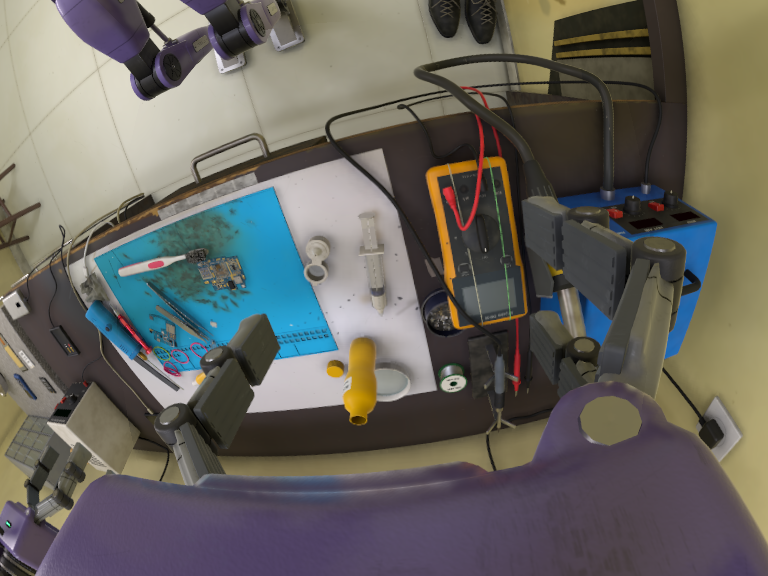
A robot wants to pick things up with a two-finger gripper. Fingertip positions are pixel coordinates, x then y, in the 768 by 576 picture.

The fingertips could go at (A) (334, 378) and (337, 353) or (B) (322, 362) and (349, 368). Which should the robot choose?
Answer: B

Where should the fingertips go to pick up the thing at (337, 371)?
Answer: [[321, 364], [350, 368]]

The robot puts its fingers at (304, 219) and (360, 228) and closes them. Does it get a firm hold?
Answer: No

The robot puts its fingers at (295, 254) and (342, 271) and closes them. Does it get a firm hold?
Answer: Yes

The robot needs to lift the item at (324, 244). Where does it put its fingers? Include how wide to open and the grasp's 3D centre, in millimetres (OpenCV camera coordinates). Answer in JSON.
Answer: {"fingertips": [[298, 257], [337, 264]], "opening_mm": 51, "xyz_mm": [-82, -34, 420]}

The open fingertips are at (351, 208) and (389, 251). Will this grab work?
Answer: Yes

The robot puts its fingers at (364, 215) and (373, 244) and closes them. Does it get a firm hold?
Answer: No

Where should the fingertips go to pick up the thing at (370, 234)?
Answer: [[354, 232], [384, 229]]

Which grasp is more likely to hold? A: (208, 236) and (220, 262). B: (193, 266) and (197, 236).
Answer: B

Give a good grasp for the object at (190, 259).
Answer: [[193, 240], [204, 265]]

